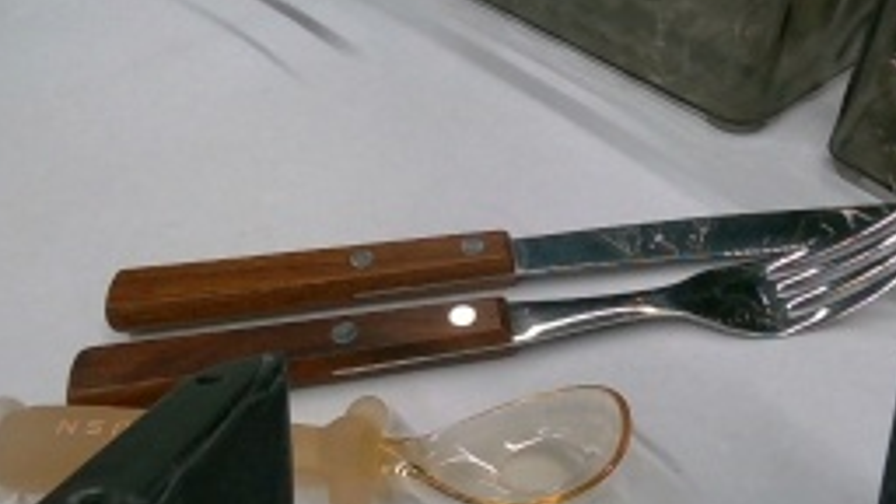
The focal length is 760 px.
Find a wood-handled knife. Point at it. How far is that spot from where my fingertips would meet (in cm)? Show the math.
Where the fingertips would meet: at (570, 380), depth ≈ 11.2 cm
Wood-handled knife: at (309, 281), depth ≈ 18.0 cm
Forward = object depth − fingertip depth = 18.0 − 11.2 = 6.8 cm
Right of the fingertips ≈ -5.6 cm
Down from the fingertips ≈ -1.9 cm
Straight-line distance = √(forward² + right² + down²) = √(6.8² + (-5.6)² + (-1.9)²) = 9.0 cm
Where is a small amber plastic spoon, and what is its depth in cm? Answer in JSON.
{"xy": [523, 449], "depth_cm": 15.7}
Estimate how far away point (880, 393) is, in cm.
16.3
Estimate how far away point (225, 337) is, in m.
0.168
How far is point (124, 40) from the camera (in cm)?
28.6
